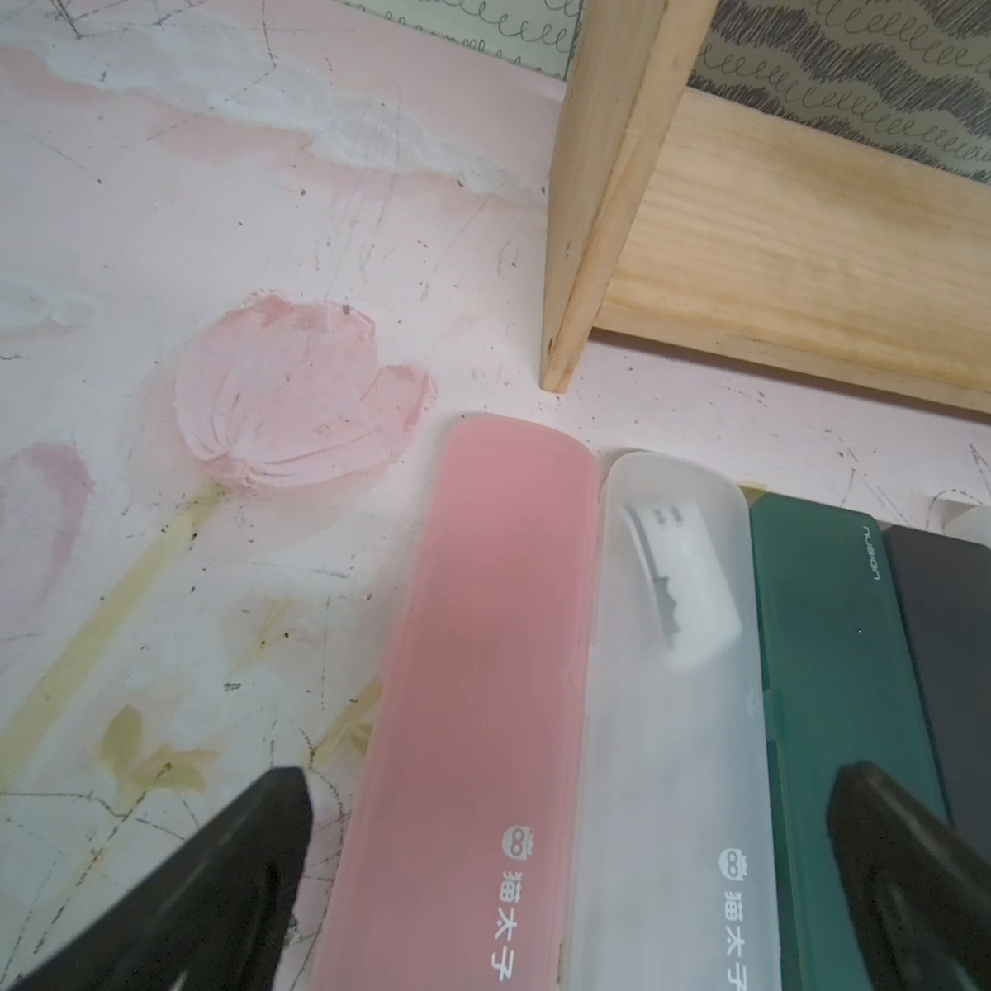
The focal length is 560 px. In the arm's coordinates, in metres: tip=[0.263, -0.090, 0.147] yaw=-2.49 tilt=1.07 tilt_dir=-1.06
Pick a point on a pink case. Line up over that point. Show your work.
Pink case: pixel (451, 889)
Going straight down, the gripper lands at: (486, 833)
Error right in the picture ≈ -0.010 m
Error up in the picture ≈ -0.015 m
Picture right, in the arm's axes = (cos(yaw), sin(yaw)) = (cos(-2.49), sin(-2.49)) = (-0.795, -0.606)
Picture up, in the arm's axes = (-sin(yaw), cos(yaw)) = (0.606, -0.795)
Move = error right * picture right + error up * picture up = -0.010 * (-0.795, -0.606) + (-0.015) * (0.606, -0.795) = (-0.001, 0.018) m
Target = tip + move = (0.263, -0.090) + (-0.001, 0.018) = (0.262, -0.072) m
Distance to move = sqrt((-0.001)^2 + 0.018^2) = 0.018 m
Lined up to begin with (within 0.02 m)? 0.018 < 0.02, so yes
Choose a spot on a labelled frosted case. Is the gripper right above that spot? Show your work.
Labelled frosted case: pixel (676, 910)
Going straight down, the gripper lands at: (486, 833)
Error right in the picture ≈ 0.076 m
Error up in the picture ≈ -0.021 m
Picture right, in the arm's axes = (cos(yaw), sin(yaw)) = (cos(-2.49), sin(-2.49)) = (-0.795, -0.606)
Picture up, in the arm's axes = (-sin(yaw), cos(yaw)) = (0.606, -0.795)
Move = error right * picture right + error up * picture up = 0.076 * (-0.795, -0.606) + (-0.021) * (0.606, -0.795) = (-0.073, -0.029) m
Target = tip + move = (0.263, -0.090) + (-0.073, -0.029) = (0.190, -0.119) m
Distance to move = sqrt((-0.073)^2 + (-0.029)^2) = 0.079 m
Lined up (within 0.02 m)? 0.079 >= 0.02, so no
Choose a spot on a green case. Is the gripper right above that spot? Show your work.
Green case: pixel (841, 693)
Going straight down, the gripper lands at: (486, 833)
Error right in the picture ≈ 0.153 m
Error up in the picture ≈ 0.052 m
Picture right, in the arm's axes = (cos(yaw), sin(yaw)) = (cos(-2.49), sin(-2.49)) = (-0.795, -0.606)
Picture up, in the arm's axes = (-sin(yaw), cos(yaw)) = (0.606, -0.795)
Move = error right * picture right + error up * picture up = 0.153 * (-0.795, -0.606) + 0.052 * (0.606, -0.795) = (-0.090, -0.134) m
Target = tip + move = (0.263, -0.090) + (-0.090, -0.134) = (0.173, -0.224) m
Distance to move = sqrt((-0.090)^2 + (-0.134)^2) = 0.161 m
Lined up (within 0.02 m)? 0.161 >= 0.02, so no
